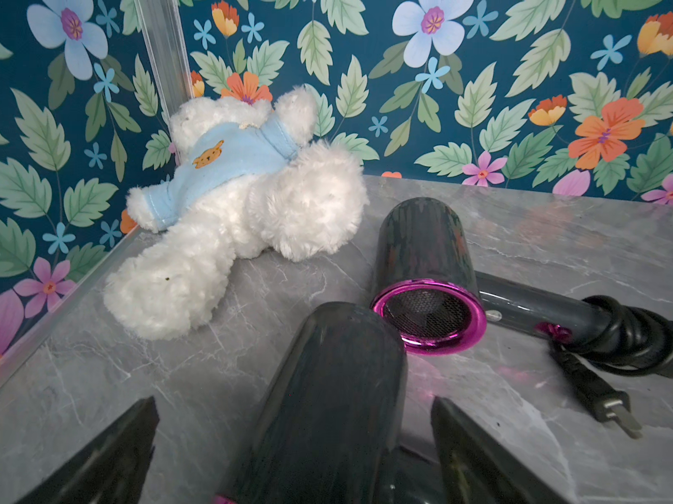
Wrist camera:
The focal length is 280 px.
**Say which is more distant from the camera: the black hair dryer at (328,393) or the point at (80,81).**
the point at (80,81)

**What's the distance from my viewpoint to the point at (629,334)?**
8.8 inches

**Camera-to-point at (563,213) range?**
16.3 inches

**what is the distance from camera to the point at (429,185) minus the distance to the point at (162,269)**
10.6 inches

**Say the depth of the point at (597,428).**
8.4 inches

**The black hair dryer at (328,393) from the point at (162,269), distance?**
4.9 inches

